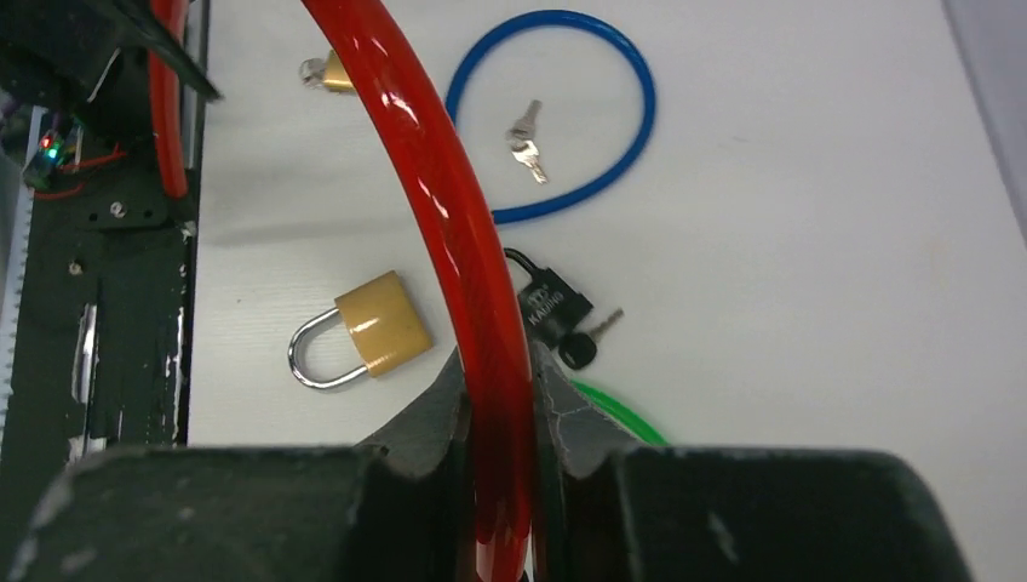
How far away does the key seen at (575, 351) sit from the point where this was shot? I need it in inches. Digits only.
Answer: 15.6
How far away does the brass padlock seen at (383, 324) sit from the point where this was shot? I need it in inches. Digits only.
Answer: 15.2
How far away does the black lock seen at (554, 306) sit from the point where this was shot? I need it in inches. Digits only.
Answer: 15.2
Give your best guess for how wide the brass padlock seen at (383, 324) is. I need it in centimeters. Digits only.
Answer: 5.9
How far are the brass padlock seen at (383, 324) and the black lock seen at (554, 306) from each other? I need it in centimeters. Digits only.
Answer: 12.6
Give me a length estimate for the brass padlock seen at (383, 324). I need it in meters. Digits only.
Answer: 0.100
